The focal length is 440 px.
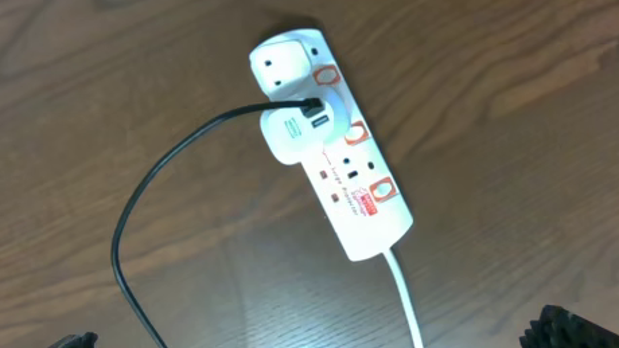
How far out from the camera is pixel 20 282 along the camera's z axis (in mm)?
424

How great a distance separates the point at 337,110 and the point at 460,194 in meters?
0.141

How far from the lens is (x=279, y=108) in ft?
1.130

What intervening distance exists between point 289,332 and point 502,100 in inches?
11.23

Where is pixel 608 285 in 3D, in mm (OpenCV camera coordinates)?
(264, 99, 384)

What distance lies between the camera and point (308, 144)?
346 mm

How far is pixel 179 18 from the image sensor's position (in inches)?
16.12

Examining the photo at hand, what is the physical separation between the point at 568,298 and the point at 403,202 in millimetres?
174

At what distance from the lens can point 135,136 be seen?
0.414 meters

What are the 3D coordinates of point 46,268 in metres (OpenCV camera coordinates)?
(-0.263, 0.094, 0.422)

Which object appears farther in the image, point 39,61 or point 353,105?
point 39,61

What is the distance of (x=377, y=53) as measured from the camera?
397mm

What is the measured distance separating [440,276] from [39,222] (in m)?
0.390

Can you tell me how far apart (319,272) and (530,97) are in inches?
9.54

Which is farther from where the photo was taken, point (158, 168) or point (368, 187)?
point (158, 168)

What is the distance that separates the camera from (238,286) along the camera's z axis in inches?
16.05

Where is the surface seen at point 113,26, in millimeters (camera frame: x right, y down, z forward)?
(-185, -140, 414)

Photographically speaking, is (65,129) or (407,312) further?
(65,129)

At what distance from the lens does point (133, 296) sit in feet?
1.363

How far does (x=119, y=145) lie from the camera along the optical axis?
0.415 m

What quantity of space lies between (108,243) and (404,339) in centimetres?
29.7
